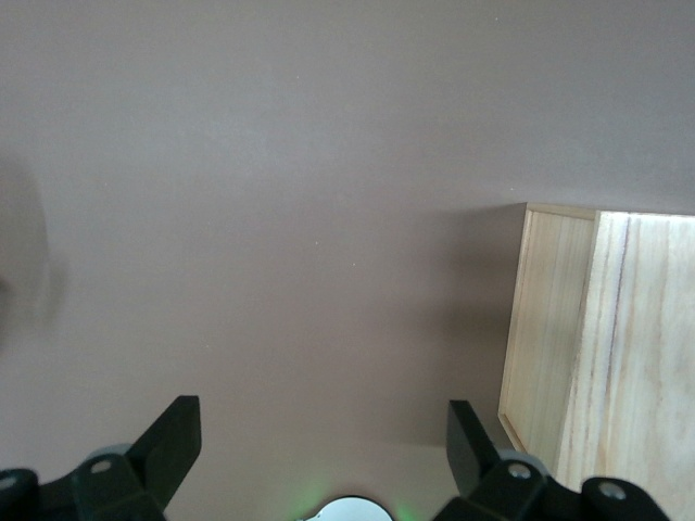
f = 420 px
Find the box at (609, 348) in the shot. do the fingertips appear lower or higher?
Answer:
lower
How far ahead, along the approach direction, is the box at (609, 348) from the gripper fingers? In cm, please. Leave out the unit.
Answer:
26.8
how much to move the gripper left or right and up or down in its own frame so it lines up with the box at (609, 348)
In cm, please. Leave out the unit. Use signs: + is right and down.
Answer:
[28.0, 4.9]
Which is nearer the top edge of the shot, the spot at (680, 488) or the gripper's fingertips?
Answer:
the gripper's fingertips
